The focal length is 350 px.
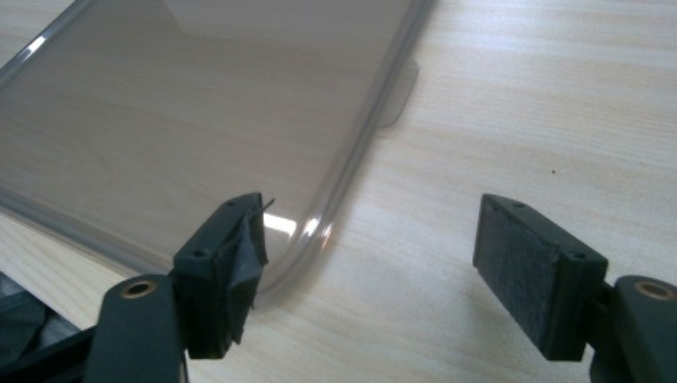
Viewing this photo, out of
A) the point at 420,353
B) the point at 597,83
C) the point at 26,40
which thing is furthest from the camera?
the point at 26,40

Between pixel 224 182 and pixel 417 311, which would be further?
pixel 224 182

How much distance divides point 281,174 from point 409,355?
3.74 inches

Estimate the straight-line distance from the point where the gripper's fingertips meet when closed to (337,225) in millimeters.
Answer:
36

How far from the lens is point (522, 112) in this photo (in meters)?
0.152

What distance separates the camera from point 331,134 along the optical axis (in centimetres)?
17.1

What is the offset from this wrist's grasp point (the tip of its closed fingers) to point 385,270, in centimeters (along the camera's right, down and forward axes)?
(0.9, 2.4, 2.0)

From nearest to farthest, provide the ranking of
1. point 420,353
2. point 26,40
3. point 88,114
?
point 420,353 → point 88,114 → point 26,40

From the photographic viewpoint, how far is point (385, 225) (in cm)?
14.1

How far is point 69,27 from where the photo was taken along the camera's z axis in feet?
0.966

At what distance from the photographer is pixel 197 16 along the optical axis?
0.838 ft

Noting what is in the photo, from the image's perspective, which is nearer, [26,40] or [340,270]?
[340,270]

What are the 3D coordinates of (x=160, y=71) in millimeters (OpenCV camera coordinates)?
(-119, -81, 232)

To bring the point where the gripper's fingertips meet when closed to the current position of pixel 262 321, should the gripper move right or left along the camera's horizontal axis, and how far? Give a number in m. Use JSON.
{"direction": "left", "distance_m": 0.038}

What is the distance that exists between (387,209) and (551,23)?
0.130 metres

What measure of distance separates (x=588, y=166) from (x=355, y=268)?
0.099 m

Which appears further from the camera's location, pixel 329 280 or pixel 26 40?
pixel 26 40

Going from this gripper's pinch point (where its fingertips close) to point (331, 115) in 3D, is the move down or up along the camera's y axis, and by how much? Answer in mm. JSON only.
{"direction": "up", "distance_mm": 45}

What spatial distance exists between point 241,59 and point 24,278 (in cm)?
16.5

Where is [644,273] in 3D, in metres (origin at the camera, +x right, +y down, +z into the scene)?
(0.100, 0.027, 0.113)

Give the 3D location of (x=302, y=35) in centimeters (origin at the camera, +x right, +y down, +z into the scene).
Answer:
(-2.2, -9.6, 21.5)

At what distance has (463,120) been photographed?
157 mm

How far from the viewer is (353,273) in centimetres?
13.5

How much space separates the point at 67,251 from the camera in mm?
174

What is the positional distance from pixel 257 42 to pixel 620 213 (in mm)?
210

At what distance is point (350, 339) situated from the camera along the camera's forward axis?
124 mm

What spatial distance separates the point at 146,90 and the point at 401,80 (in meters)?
0.165
